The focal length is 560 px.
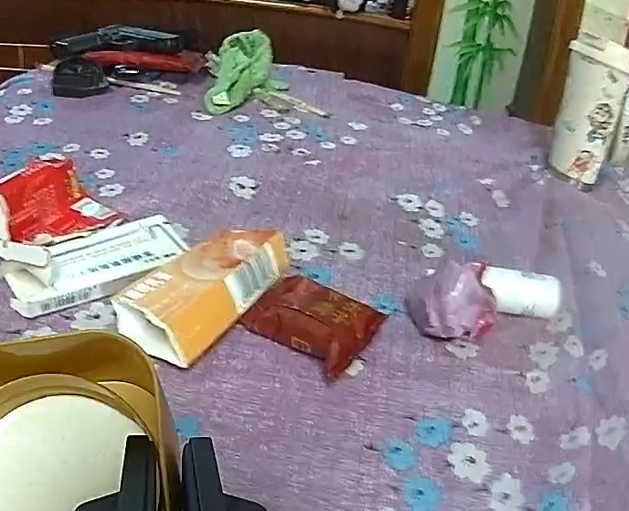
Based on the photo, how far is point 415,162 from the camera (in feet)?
1.921

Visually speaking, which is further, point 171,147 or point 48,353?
point 171,147

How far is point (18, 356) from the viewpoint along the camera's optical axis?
0.111 metres

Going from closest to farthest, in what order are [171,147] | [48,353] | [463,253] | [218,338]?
[48,353]
[218,338]
[463,253]
[171,147]

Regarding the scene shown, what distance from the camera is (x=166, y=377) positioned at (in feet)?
0.896

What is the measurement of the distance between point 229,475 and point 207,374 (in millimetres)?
63

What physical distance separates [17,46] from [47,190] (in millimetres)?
770

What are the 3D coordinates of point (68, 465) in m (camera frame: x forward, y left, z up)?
(0.108, 0.052, -0.046)

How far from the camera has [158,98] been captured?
62.0cm

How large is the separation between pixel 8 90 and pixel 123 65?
145 millimetres

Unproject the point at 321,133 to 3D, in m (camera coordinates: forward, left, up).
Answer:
(0.608, -0.011, 0.132)

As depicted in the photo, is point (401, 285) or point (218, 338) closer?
point (218, 338)

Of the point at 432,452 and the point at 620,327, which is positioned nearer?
the point at 432,452

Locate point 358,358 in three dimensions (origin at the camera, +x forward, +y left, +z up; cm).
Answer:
(31.7, -2.6, -5.8)

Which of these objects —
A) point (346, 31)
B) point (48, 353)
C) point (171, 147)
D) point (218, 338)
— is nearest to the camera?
point (48, 353)

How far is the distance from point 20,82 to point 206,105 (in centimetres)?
23.5

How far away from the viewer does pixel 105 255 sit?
1.068ft

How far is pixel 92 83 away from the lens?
1.949 feet

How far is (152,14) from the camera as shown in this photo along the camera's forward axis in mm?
868

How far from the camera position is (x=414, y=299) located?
35.6 centimetres

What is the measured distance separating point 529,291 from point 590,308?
0.080 meters

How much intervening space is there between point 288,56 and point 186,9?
0.615 feet

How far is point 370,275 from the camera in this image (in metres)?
0.393
